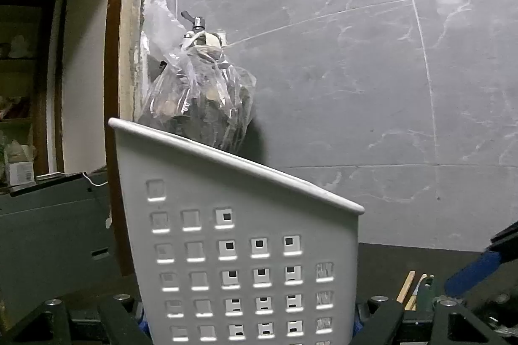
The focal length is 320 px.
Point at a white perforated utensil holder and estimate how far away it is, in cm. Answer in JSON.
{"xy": [249, 254], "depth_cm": 10.0}
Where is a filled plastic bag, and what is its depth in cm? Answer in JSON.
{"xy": [197, 116], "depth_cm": 48.9}
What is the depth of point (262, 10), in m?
0.601
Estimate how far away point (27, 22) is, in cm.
131.2
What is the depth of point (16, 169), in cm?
137.2
